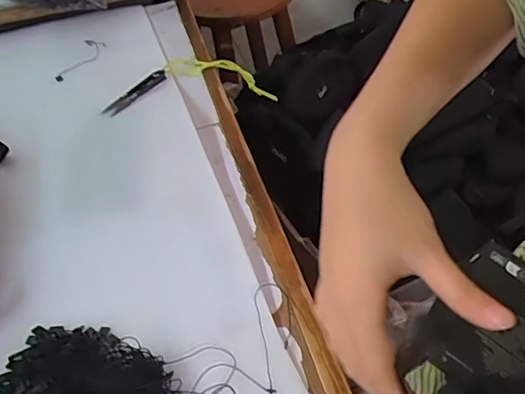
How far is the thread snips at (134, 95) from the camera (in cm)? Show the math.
Opposite edges: (103, 115), (165, 70)
Real size ~ 9.0 cm
Size in the image = sqrt((165 - 103)**2 + (115 - 70)**2) = 77 px
Focal length ~ 510 px
Depth = focal length * real size / size in the image = 510 * 9.0 / 77 = 59.6 cm
